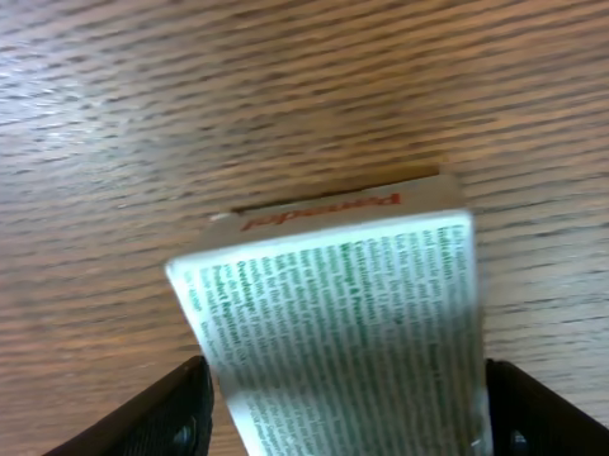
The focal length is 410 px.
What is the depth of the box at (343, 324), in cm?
7.7
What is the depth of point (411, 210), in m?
0.071
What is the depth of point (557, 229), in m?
0.090
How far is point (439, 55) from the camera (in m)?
0.077
